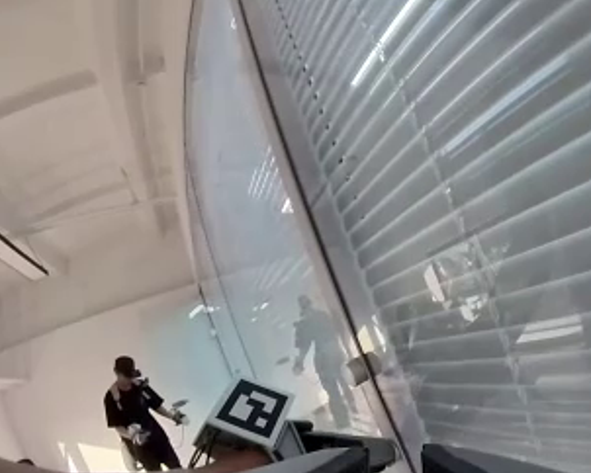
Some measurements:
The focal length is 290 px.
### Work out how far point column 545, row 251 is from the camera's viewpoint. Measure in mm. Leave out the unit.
116

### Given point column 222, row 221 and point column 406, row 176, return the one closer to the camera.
point column 406, row 176

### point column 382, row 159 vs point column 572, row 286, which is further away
point column 382, row 159

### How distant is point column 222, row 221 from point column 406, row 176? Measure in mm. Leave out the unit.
840

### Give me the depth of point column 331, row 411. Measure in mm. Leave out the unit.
467

